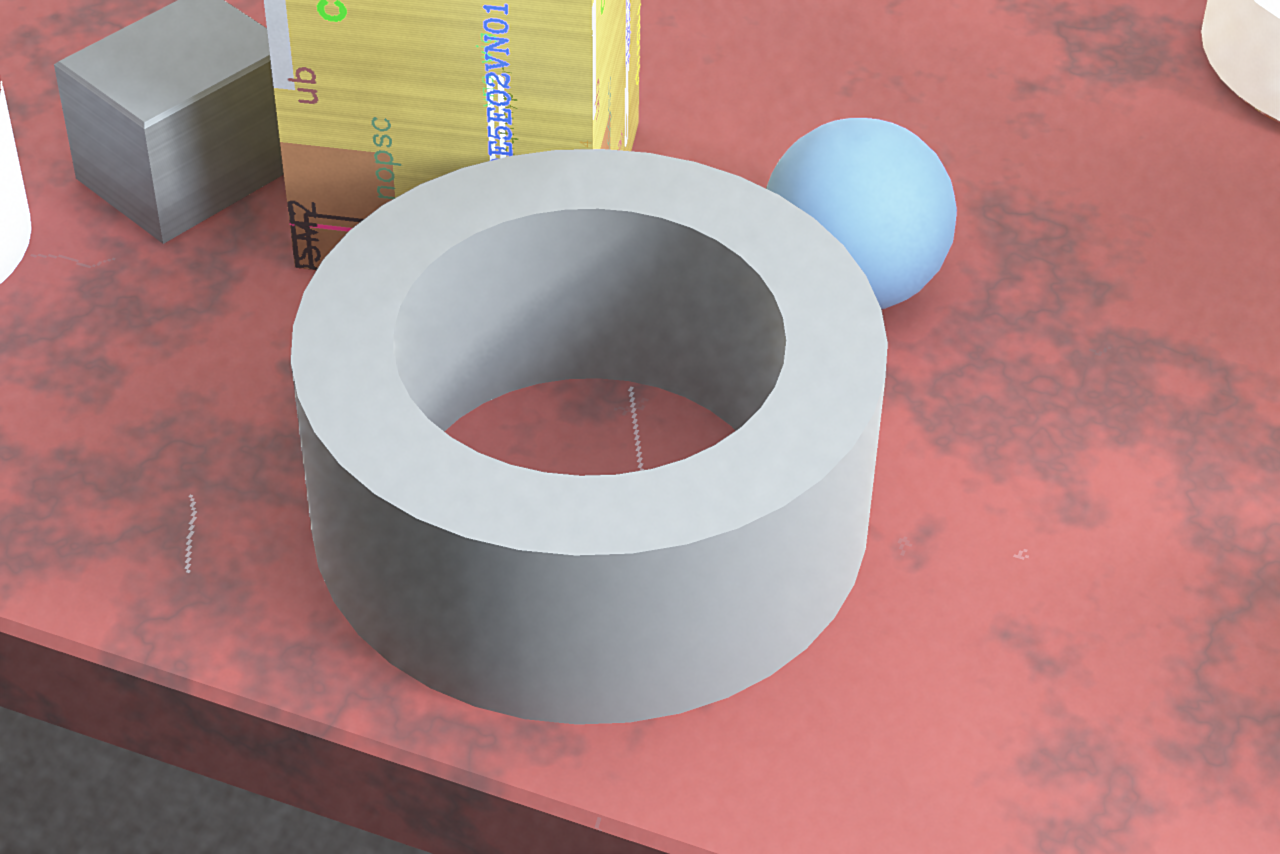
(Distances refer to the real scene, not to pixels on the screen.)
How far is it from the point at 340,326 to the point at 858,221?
117 mm

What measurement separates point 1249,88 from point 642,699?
242 mm

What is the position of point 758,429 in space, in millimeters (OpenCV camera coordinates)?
(22, 0, 455)

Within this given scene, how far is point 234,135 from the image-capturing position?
0.56m

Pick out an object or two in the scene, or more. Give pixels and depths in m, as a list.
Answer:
- ball (874, 200): 0.519 m

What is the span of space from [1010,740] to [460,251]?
14.6 cm

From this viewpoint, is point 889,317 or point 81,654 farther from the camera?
point 889,317

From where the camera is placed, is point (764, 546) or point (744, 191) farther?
point (744, 191)

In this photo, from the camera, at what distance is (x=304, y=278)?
1.823 ft

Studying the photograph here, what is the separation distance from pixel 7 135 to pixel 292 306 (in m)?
0.07

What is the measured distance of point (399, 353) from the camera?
48.2 cm

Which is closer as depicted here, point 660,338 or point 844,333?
point 844,333

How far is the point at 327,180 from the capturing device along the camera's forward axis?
0.54 meters

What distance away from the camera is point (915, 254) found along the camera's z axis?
52.5 cm

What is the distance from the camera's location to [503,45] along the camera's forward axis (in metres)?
0.50

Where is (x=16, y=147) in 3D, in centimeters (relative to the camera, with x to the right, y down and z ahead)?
(-15.0, -6.7, 58.8)

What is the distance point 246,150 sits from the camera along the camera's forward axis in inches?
22.30

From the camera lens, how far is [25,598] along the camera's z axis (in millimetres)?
486
